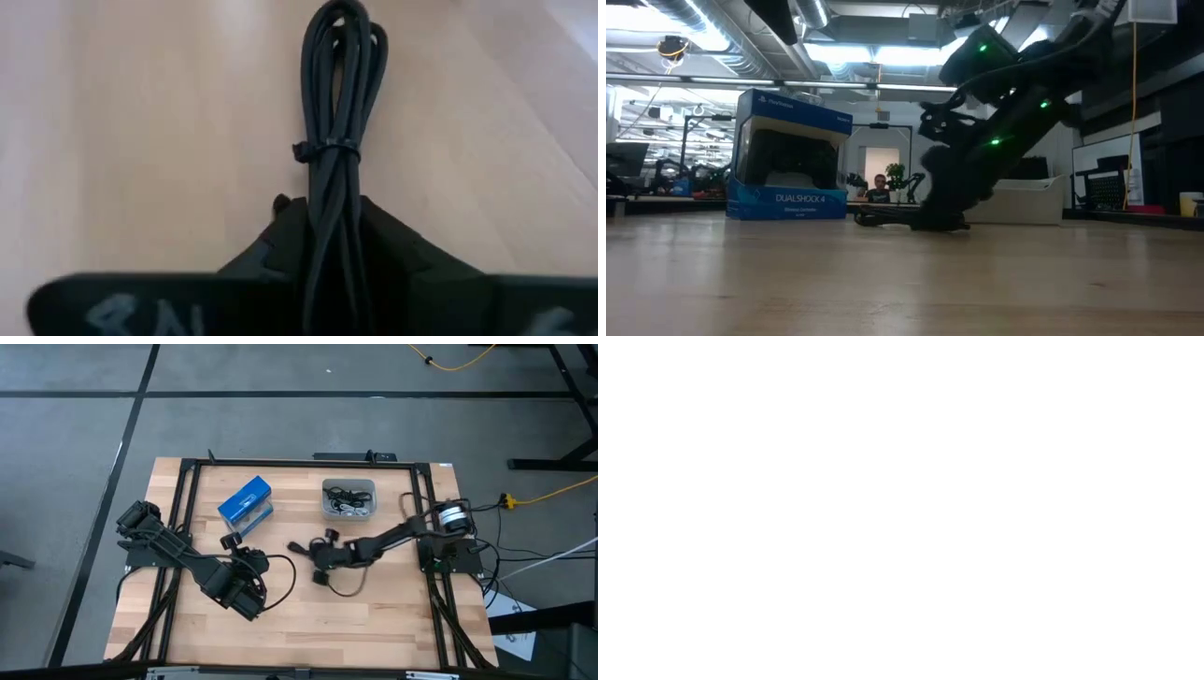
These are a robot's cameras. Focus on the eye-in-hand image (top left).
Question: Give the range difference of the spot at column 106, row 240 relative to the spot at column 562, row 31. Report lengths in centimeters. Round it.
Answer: around -4 cm

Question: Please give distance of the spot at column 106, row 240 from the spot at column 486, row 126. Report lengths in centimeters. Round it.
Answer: around 13 cm

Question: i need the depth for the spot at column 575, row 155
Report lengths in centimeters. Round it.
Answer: around 10 cm

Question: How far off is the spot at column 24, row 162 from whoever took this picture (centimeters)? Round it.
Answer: around 9 cm

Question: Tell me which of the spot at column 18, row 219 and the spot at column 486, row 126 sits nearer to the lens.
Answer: the spot at column 18, row 219

